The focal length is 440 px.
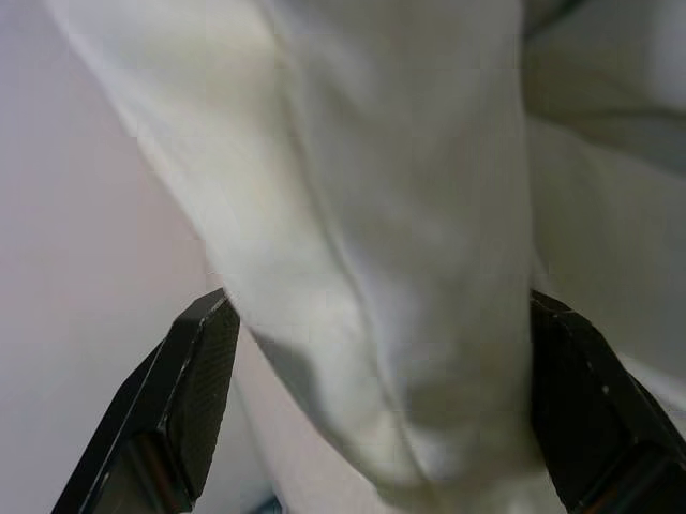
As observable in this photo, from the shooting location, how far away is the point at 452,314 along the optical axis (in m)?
0.072

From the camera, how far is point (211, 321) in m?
0.074

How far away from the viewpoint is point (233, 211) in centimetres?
6.8

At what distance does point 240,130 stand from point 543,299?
0.196 ft

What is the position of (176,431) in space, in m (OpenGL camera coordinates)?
(-0.027, -0.028, -0.068)

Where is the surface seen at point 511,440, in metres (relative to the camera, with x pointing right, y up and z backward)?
(0.031, -0.035, -0.080)

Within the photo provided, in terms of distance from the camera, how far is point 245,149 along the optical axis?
6.3 centimetres

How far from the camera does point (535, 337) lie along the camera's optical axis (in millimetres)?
79

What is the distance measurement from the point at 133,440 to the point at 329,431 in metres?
0.033

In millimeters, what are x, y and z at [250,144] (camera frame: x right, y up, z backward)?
(-14, 16, -63)

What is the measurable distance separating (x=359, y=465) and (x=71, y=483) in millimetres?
47

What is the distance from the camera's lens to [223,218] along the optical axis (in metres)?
0.069

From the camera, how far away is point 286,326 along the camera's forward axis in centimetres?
7.3

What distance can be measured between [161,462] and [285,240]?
0.040m

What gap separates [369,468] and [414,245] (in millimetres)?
44

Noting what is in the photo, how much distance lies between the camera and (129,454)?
0.205ft

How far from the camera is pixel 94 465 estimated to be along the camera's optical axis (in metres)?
0.061
